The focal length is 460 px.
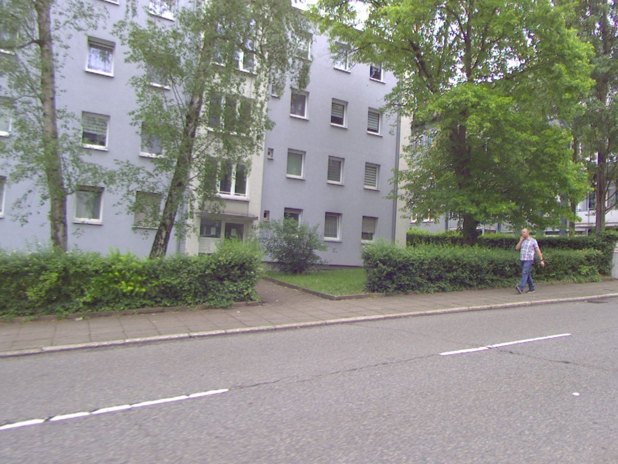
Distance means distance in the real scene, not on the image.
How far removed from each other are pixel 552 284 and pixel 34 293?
14.4 m

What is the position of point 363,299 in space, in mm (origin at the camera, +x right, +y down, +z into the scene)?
(1371, 1622, 11439)

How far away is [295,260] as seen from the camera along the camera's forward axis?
1770cm

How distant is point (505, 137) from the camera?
13236 mm

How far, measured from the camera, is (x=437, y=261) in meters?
13.2

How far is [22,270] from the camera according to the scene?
853 centimetres

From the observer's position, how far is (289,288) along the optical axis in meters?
13.7

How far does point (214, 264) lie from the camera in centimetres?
1015

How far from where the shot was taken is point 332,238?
2247 centimetres

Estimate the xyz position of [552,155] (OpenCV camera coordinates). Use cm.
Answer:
(784, -235, 1429)

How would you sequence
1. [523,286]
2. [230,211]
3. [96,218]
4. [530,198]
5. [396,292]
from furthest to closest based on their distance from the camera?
[230,211] > [96,218] > [530,198] > [523,286] > [396,292]

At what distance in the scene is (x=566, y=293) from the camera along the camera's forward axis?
507 inches

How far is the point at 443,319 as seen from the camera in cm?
909

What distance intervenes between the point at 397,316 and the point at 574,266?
423 inches

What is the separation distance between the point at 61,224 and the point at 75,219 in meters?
7.20

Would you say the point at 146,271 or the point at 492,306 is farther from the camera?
the point at 492,306

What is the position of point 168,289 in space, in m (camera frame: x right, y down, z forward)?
(-2.97, 1.16, 9.85)

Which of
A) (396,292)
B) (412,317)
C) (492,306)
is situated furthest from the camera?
(396,292)

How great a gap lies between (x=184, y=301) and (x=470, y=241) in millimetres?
11411

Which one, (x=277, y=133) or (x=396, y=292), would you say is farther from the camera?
(x=277, y=133)

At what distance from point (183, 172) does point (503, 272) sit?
34.9 ft

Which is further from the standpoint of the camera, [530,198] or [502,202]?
[530,198]

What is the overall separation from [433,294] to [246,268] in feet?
16.7
